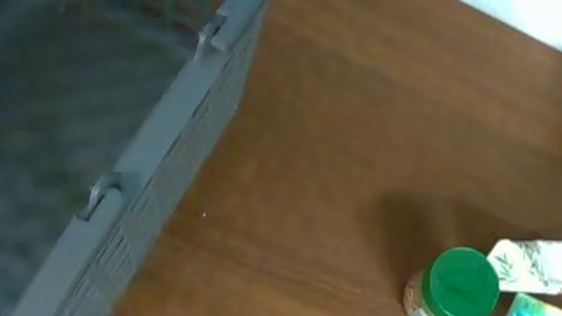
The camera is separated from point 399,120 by 63 centimeters.
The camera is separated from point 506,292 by 56 centimeters.
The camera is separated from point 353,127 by 62 centimeters.
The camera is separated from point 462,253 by 48 centimeters.
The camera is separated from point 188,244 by 56 centimeters.
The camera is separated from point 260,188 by 59 centimeters.
